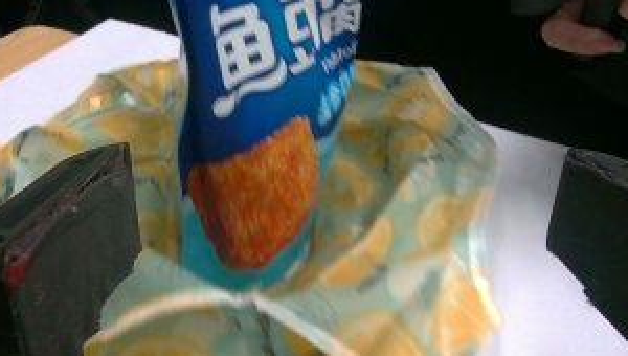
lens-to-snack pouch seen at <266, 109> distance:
185 millimeters
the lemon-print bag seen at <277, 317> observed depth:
158 millimeters
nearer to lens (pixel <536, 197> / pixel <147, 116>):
Pixel <147, 116>
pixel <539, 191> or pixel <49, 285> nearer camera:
Pixel <49, 285>
